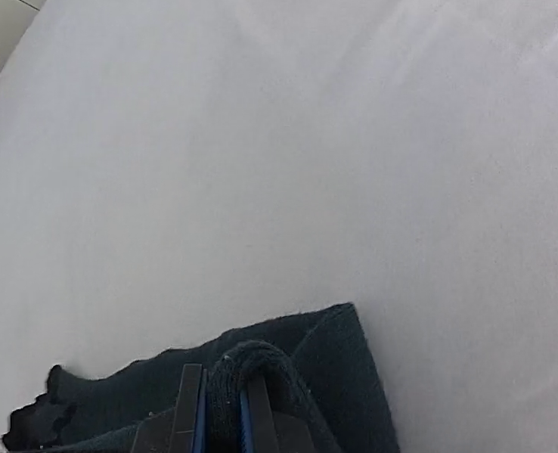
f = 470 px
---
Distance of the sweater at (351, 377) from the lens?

0.157 m.

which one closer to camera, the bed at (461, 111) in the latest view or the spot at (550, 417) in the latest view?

The spot at (550, 417) in the latest view.

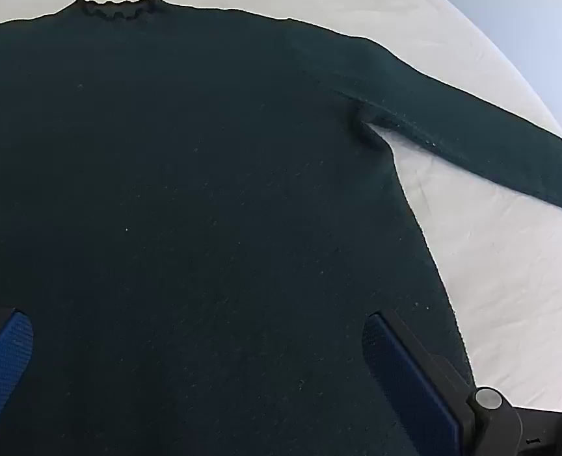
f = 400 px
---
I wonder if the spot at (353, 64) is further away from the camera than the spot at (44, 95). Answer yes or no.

Yes.

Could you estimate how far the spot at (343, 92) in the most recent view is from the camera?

0.376 m.

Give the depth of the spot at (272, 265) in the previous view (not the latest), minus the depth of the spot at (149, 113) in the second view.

-0.085 m.

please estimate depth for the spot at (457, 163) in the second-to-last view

0.170 m.

